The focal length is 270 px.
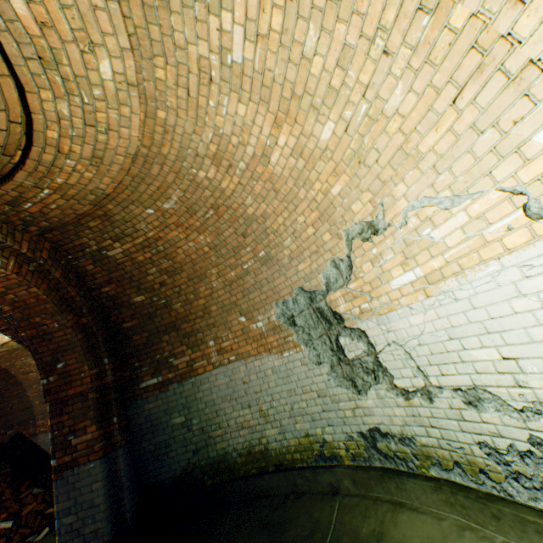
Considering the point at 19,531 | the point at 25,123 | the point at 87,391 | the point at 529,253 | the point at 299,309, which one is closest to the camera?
the point at 529,253

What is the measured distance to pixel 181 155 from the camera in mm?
3217

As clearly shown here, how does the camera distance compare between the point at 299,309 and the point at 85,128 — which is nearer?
the point at 85,128

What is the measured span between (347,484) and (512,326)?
2.82 meters

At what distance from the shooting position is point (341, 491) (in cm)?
334

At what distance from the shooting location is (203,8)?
6.48 feet

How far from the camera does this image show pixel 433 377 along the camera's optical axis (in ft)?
8.01

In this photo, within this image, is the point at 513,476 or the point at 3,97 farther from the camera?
the point at 3,97

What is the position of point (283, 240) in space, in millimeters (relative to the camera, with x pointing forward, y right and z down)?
(3729, 169, -425)

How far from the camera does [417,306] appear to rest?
2.43 m

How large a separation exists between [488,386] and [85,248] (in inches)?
203

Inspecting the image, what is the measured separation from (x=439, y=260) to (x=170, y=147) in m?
2.98

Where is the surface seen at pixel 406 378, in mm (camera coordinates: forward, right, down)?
(2721, 1356, 1076)

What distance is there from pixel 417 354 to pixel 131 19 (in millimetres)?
3631

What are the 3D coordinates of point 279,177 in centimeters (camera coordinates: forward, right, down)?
(315, 9, -109)

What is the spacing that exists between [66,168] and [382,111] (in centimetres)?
314

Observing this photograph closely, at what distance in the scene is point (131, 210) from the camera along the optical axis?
152 inches

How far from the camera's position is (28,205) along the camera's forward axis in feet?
10.5

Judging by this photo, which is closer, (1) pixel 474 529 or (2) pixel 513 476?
(2) pixel 513 476

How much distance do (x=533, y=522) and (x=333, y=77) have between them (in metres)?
3.41

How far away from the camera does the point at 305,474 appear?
145 inches

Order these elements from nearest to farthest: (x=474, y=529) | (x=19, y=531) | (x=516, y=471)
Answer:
(x=516, y=471)
(x=474, y=529)
(x=19, y=531)

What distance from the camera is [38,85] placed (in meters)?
2.14
